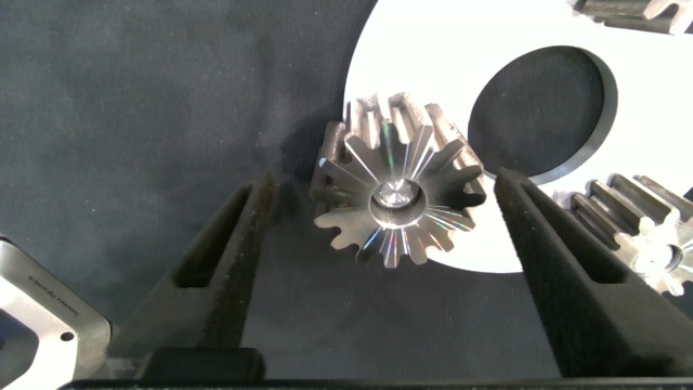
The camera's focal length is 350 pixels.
Question: How far does the larger gear @ (395, 185) sit from the white plate @ (434, 65)? No need to be exact. Reply in plain English.
Answer: I get 42 millimetres.

Question: How far is the surface at (102, 309) from the surface at (413, 308)? No need to be exact. Reply in plain English.
Answer: roughly 163 millimetres

Question: Looking at this photo, is the surface at (184, 313) or the surface at (457, 87) farther from where the picture was taken? Reply in plain English.
Answer: I think the surface at (457, 87).

Question: How far does the camera sit from the larger gear @ (395, 185)? No need to be exact. Reply in plain English.
Answer: That's 107 millimetres.

Question: Range to the white plate @ (434, 65)? No need to be exact. Reply in plain English.
Answer: Roughly 115 millimetres from the viewpoint.

